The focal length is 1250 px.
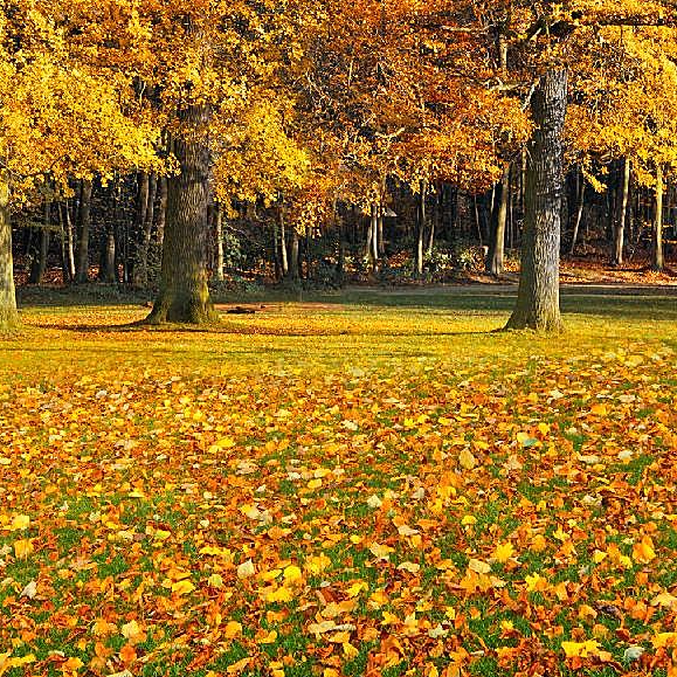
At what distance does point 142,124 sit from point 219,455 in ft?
31.5

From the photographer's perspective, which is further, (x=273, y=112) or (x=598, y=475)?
(x=273, y=112)

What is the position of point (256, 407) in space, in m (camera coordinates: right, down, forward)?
(-0.77, 0.63, 11.82)

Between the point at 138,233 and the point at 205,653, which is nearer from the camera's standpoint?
the point at 205,653

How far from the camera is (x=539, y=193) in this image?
17.8 meters

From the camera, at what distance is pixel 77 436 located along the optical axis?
36.6 feet

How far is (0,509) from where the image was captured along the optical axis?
9.16m

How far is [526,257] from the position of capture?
18.4 meters

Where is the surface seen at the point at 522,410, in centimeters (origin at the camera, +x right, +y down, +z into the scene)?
(150, 58, 1048)

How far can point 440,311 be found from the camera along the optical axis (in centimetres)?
2590

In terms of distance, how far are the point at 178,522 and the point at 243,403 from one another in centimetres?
371

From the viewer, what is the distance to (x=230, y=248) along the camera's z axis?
150ft

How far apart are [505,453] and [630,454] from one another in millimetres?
884

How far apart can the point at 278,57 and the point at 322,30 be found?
99 centimetres

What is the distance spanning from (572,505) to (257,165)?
40.2 ft

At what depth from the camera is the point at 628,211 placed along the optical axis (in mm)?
52766

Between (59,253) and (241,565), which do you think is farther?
(59,253)

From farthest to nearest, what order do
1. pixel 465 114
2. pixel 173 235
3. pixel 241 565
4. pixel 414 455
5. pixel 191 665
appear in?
pixel 173 235 > pixel 465 114 > pixel 414 455 > pixel 241 565 > pixel 191 665

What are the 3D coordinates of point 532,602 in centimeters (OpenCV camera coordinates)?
(95, 128, 639)

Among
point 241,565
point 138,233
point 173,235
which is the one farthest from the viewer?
point 138,233

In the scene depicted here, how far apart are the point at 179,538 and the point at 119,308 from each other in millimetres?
21182

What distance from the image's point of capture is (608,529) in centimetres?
721

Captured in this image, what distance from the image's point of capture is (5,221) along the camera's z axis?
65.3 ft
